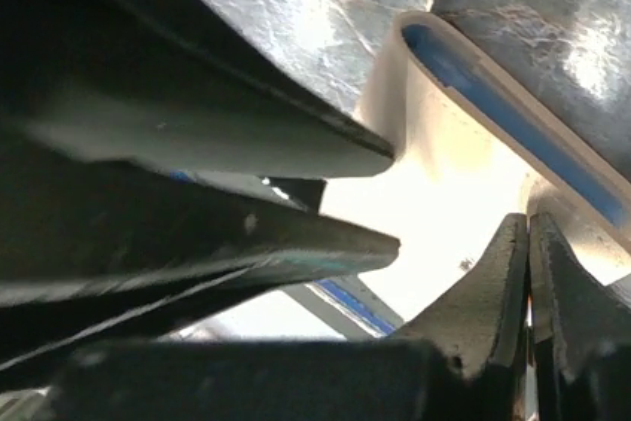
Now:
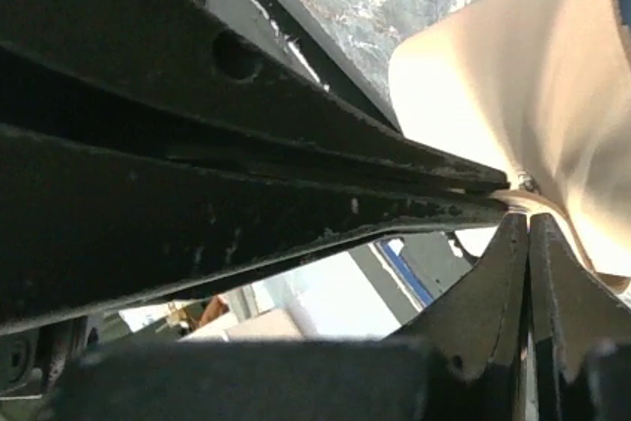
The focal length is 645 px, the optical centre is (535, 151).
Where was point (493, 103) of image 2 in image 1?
hidden
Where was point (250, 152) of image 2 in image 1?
moved
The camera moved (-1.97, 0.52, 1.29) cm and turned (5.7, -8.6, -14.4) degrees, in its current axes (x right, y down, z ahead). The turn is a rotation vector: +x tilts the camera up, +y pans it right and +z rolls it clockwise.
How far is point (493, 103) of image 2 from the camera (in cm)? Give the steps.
In image 1: hidden, so can't triangulate
Estimated depth ≈ 15.4 cm
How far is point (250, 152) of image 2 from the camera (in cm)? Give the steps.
In image 1: it moved, so can't triangulate
Estimated depth ≈ 10.5 cm
